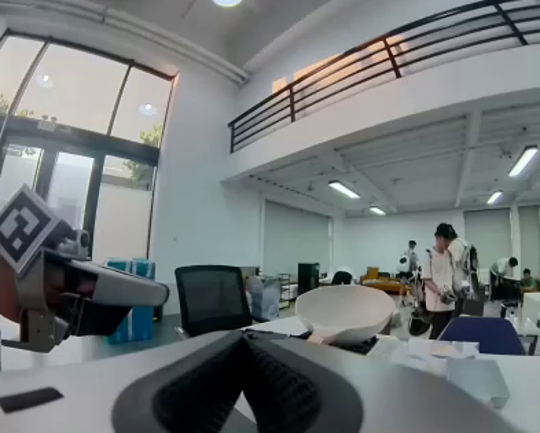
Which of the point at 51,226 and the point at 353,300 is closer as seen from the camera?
the point at 51,226

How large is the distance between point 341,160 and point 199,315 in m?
3.207

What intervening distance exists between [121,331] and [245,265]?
2720 mm

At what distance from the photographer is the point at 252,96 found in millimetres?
4032

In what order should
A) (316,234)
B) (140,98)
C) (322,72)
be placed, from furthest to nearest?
1. (316,234)
2. (140,98)
3. (322,72)

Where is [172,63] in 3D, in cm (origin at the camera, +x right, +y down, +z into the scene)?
(-188.6, -315.2, 340.2)

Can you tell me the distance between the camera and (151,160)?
3.301 meters

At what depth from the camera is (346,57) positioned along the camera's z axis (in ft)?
8.159

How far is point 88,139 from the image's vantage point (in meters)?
2.526

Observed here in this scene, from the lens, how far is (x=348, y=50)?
254.0 centimetres

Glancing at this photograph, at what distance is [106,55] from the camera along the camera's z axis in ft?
8.824

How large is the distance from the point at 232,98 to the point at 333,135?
311.2 cm

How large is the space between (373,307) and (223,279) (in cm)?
97.3

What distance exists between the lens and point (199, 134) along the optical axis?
376.5 cm

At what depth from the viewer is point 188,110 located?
3.633m

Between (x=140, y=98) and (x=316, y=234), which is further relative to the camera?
(x=316, y=234)

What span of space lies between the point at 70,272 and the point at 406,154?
3961 millimetres

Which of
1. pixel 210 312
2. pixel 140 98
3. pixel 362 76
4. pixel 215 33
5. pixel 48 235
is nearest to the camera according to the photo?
pixel 48 235

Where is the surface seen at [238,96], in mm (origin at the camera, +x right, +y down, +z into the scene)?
(-674, -2781, 4410)

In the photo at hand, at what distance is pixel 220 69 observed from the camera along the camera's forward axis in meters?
4.006

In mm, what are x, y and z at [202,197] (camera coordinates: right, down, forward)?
(-1241, -366, 3694)

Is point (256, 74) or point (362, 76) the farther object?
point (256, 74)

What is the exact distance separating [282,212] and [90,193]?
162.07 inches
